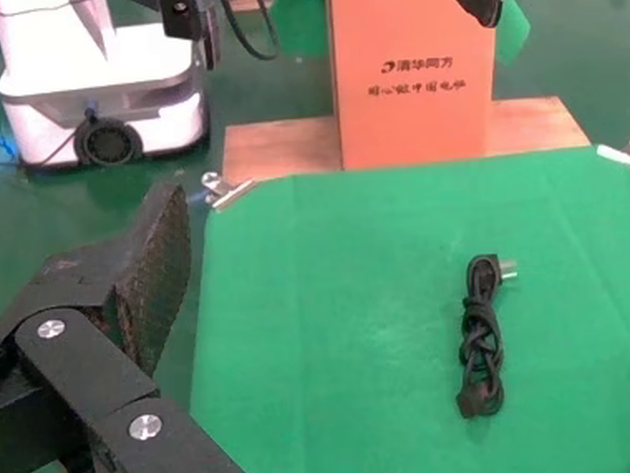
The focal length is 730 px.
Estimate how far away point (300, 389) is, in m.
0.650
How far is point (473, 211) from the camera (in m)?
0.833
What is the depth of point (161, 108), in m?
1.969
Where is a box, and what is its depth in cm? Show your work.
Pixel: (410, 45)
Edge pixels: (333, 64), (494, 57)
Apparent size = sqrt((494 - 333)^2 + (64 - 57)^2) = 161 px
Real size ≈ 35.1 cm
Depth = focal length * real size / apparent size = 730 * 35.1 / 161 = 159.1 cm
